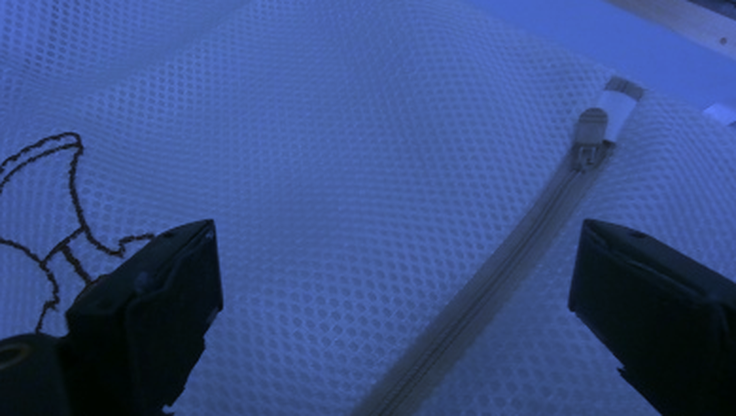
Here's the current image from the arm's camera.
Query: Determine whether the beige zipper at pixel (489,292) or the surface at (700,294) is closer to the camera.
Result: the surface at (700,294)
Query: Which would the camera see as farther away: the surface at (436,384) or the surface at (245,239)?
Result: the surface at (245,239)
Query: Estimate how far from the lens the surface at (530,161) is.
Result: roughly 16.1cm
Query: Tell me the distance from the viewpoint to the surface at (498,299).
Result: roughly 13.3cm
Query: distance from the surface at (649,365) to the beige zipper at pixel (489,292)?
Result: roughly 6.3cm
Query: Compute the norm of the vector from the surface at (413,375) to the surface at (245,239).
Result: roughly 7.2cm
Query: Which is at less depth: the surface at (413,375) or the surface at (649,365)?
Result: the surface at (649,365)
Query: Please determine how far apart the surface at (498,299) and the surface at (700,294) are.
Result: roughly 7.2cm
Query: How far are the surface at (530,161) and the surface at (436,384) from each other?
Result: roughly 9.2cm
